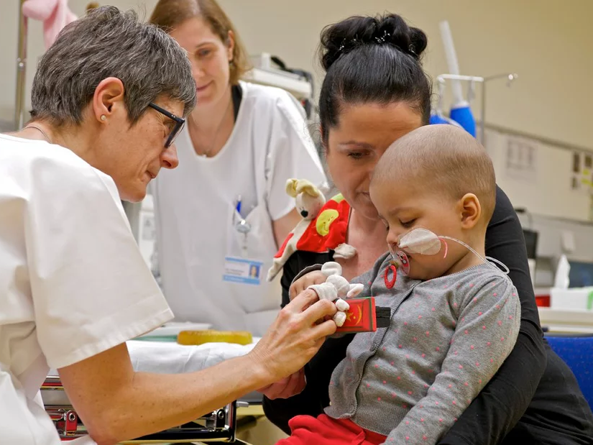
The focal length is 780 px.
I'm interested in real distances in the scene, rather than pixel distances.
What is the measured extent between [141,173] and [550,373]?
81 cm

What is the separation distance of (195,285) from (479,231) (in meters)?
1.49

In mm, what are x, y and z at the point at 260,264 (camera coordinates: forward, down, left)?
(2542, 138, 117)

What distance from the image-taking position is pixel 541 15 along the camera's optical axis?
6.35 meters

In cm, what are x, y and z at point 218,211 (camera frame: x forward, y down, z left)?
(264, -4, 27)

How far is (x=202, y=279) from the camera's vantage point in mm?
2656

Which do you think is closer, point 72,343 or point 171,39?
point 72,343

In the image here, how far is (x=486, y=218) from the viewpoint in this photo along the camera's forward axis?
1348 millimetres

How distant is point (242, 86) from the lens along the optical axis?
272 centimetres

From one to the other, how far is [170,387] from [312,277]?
37 centimetres

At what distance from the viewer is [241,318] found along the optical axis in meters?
2.62

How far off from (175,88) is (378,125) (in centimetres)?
40

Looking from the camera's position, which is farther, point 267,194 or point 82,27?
point 267,194

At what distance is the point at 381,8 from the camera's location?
16.9 feet

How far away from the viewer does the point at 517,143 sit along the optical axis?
239 inches

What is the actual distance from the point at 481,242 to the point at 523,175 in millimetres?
5020

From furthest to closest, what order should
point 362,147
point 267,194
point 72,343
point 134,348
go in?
point 267,194 > point 134,348 > point 362,147 > point 72,343

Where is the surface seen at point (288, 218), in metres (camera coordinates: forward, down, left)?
(2.55, -0.01, 0.03)

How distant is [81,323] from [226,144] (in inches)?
64.1

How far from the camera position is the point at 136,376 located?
3.83 feet

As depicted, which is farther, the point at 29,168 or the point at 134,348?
the point at 134,348

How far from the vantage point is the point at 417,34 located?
1.63m

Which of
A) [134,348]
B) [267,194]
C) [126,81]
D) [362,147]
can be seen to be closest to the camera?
[126,81]
